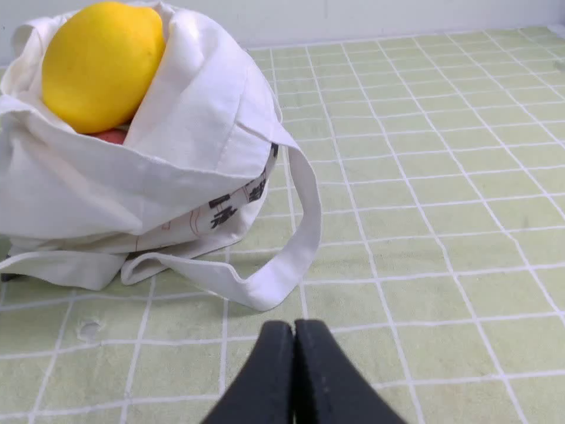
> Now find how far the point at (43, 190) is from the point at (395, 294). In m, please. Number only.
0.220
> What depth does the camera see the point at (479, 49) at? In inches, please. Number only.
28.4
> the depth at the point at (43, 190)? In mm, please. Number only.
300
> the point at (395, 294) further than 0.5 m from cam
No
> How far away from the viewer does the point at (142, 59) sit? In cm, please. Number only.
32.8
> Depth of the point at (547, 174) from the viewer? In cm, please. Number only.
46.0
